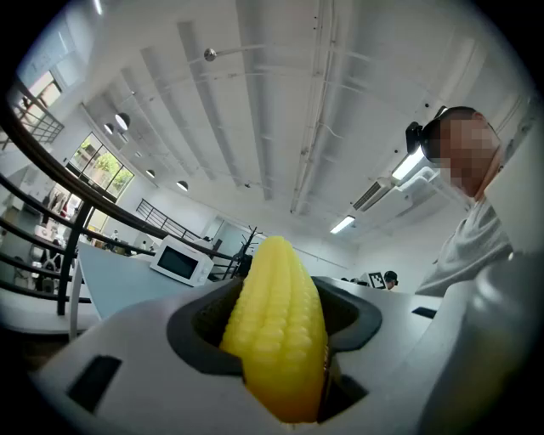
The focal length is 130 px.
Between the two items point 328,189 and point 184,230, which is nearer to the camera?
point 328,189

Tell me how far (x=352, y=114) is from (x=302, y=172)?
1.631 metres

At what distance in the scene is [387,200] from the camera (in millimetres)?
2124

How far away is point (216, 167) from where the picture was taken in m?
4.885

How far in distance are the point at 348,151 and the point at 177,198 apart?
7.193 meters

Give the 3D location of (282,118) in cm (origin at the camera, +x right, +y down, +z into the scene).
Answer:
(17.8, -190.3, 216.4)

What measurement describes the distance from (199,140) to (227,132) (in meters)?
1.456

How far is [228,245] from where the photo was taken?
5924 millimetres

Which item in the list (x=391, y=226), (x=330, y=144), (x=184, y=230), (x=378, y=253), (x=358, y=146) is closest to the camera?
(x=358, y=146)

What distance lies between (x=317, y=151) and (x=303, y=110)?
2.627ft

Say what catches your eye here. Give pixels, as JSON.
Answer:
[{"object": "corn cob", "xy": [276, 327]}]

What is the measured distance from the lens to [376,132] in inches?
57.70

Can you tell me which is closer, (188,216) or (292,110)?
(292,110)

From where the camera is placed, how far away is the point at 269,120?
2306mm

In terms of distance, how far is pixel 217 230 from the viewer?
623.0 cm

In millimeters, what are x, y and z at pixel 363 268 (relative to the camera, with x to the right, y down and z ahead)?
(2871, 1689, 3454)

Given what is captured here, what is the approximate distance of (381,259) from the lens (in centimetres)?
282.1

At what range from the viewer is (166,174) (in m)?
6.238
